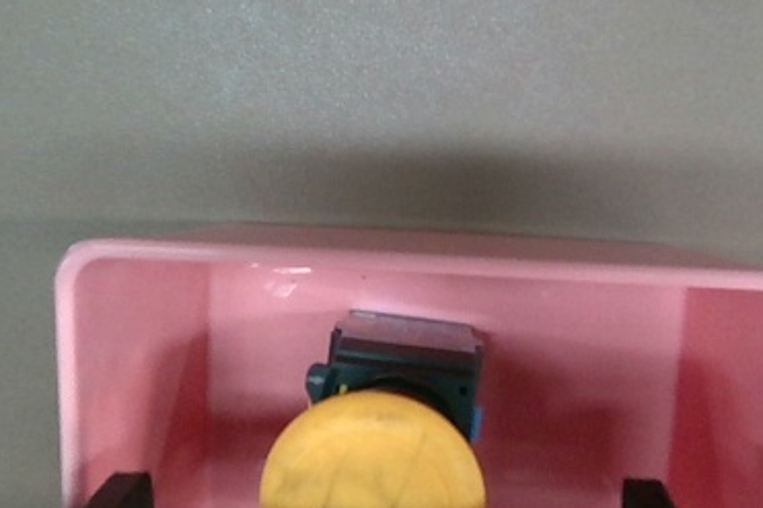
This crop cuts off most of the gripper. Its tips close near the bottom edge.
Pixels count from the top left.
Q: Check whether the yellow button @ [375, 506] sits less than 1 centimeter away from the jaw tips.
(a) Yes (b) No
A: b
